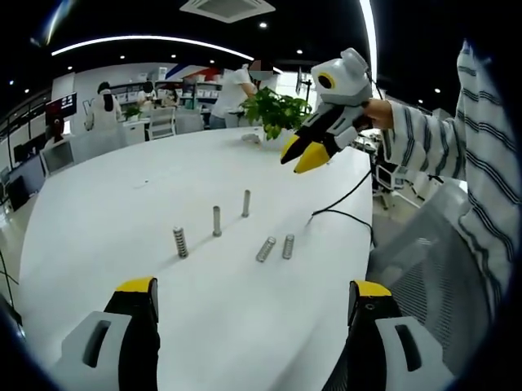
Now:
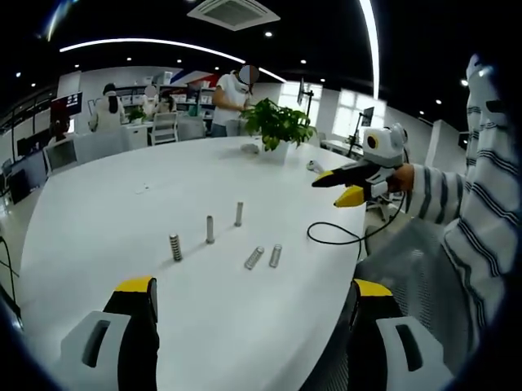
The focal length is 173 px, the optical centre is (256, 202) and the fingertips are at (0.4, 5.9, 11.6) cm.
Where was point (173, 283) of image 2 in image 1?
[178, 280]
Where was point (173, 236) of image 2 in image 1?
[177, 230]
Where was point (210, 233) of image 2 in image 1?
[217, 225]
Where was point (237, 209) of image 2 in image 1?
[244, 199]
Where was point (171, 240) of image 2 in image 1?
[176, 234]
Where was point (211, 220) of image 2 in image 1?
[218, 210]
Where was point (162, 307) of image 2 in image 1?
[163, 306]
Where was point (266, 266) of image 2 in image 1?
[279, 257]
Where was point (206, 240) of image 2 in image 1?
[213, 233]
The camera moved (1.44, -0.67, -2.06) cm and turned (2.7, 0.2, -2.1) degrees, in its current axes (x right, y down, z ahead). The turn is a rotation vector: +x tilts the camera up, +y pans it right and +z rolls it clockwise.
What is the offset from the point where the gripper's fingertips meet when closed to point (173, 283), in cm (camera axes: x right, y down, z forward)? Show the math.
Same point in image 1: (178, 280)
Lens distortion: too large to triangulate
Depth ≈ 22.6 cm
Right of the camera ≈ -13.0 cm
Down from the camera ≈ 12.7 cm
From the fingertips = (right, down, depth) − fingertips = (-13.0, 12.7, 22.6) − (0.4, 5.9, 11.6) = (-13.4, 6.8, 11.0) cm
Between the fingers? no
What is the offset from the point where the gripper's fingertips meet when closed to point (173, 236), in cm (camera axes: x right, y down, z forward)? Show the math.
Same point in image 1: (177, 230)
Lens distortion: small
With the camera's turn undone = (177, 230) rotated by (-2.7, -0.2, 2.1) degrees = (174, 236)
Parallax in x = 174 − 173 = 1 px, too small to triangulate
Depth ≈ 23.9 cm
Right of the camera ≈ -12.7 cm
Down from the camera ≈ 5.2 cm
From the fingertips = (right, down, depth) − fingertips = (-12.7, 5.2, 23.9) − (0.4, 5.9, 11.6) = (-13.1, -0.7, 12.3) cm
Between the fingers? no
